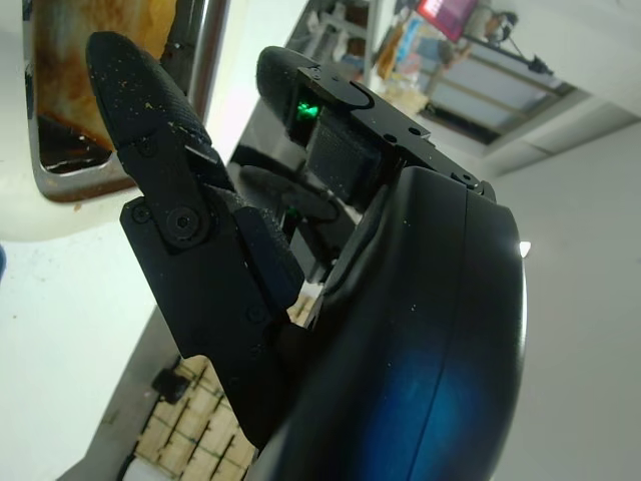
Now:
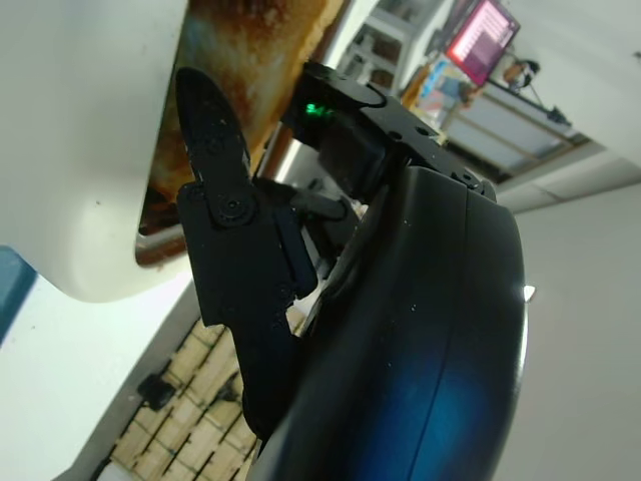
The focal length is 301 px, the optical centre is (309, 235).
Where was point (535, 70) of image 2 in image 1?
[513, 22]
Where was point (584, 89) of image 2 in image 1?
[565, 37]
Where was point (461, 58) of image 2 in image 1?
[433, 14]
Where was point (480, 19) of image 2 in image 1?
out of view
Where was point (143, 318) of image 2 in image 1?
[127, 305]
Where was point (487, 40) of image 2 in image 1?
out of view
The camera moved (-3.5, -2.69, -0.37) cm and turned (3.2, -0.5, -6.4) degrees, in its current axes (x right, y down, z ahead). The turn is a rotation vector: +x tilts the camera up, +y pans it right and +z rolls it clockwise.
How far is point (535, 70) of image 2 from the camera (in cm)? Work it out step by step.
In image 1: (513, 22)
Lens distortion: small
With the camera's turn undone = (513, 22) rotated by (-3.2, 0.5, 6.4) degrees = (531, 68)
Shift in x = 531 - 535 = -4 px, too small to triangulate
Estimated depth ≈ 309.6 cm
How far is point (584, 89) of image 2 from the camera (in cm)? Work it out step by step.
In image 1: (565, 37)
Lens distortion: too large to triangulate
Estimated depth ≈ 296.3 cm
